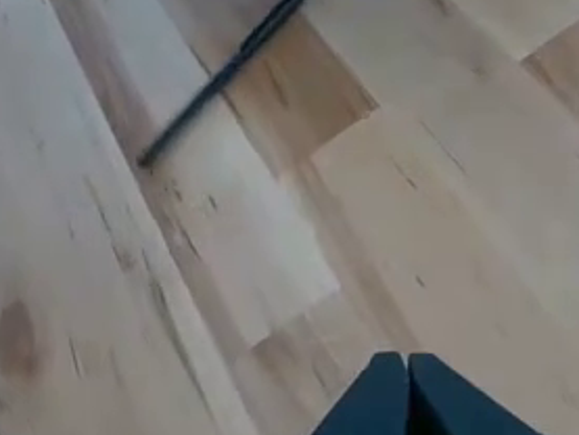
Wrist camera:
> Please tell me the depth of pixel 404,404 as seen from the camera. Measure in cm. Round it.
8 cm
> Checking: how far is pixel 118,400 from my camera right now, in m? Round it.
0.22 m
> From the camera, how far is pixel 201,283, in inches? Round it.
9 in
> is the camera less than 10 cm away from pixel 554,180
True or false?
false
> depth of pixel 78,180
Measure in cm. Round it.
28 cm
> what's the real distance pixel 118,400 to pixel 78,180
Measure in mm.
95 mm
